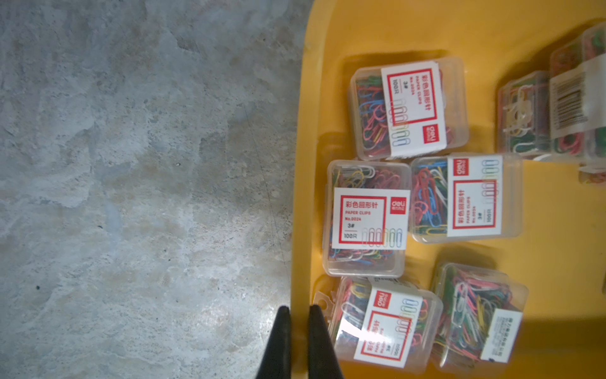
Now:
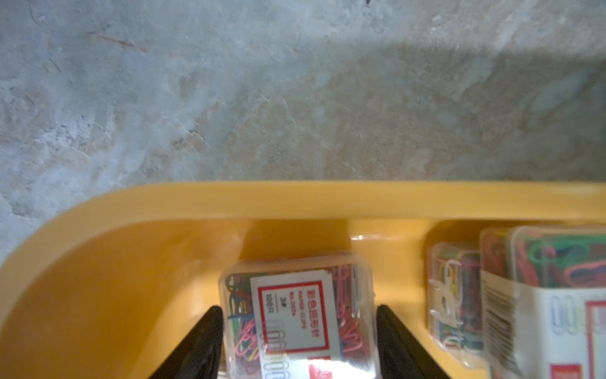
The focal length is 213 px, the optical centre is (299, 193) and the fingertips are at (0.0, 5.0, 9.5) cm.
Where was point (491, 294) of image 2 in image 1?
[561, 86]
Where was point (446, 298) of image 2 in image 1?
[518, 112]
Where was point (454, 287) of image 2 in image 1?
[526, 102]
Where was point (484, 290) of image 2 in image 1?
[553, 90]
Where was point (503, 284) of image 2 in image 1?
[573, 71]
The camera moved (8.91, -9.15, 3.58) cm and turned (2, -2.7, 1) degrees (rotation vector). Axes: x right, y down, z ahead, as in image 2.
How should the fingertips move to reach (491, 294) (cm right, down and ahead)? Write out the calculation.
In image 1: (561, 86)
Lens distortion: small
Corrected for the turn = (561, 86) rotated by (-2, 2.7, -1) degrees = (581, 84)
Shift in y = 84 − 294 = -210 px
Pixels from centre = 84 − 193 = -109 px
Depth = (focal length × move down − pixels from centre × move ahead) / shift = (213 × (-9.15) − (-109) × 3.58) / (-210) = (-1948.95 − (-390.22)) / (-210) = -1558.73 / (-210) = 7.4 cm
Right of the camera ≈ 6.7 cm
Down from the camera ≈ 3.3 cm
Offset = (right, down, depth) − fingertips = (6.7, 3.3, 7.4) − (0.0, 5.0, 9.5) = (6.7, -1.7, -2.1) cm
Between the fingers? no
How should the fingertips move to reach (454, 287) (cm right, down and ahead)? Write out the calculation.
In image 1: (526, 102)
Lens distortion: small
Corrected for the turn = (526, 102) rotated by (-2, 2.7, -1) degrees = (543, 102)
Shift in y = 102 − 287 = -185 px
Pixels from centre = 102 − 193 = -91 px
Depth = (focal length × move down − pixels from centre × move ahead) / shift = (213 × (-9.15) − (-91) × 3.58) / (-185) = (-1948.95 − (-325.78)) / (-185) = -1623.17 / (-185) = 8.8 cm
Right of the camera ≈ 6.4 cm
Down from the camera ≈ 3.6 cm
Offset = (right, down, depth) − fingertips = (6.4, 3.6, 8.8) − (0.0, 5.0, 9.5) = (6.4, -1.4, -0.7) cm
Between the fingers? no
